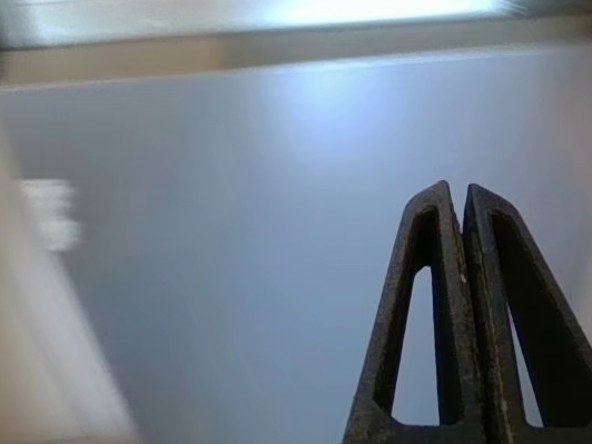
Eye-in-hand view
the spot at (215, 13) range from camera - 69.9 centimeters
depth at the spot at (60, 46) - 70.4 centimeters
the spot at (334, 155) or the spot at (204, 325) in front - The spot at (334, 155)
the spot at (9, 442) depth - 120.0 centimeters
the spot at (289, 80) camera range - 67.5 centimeters
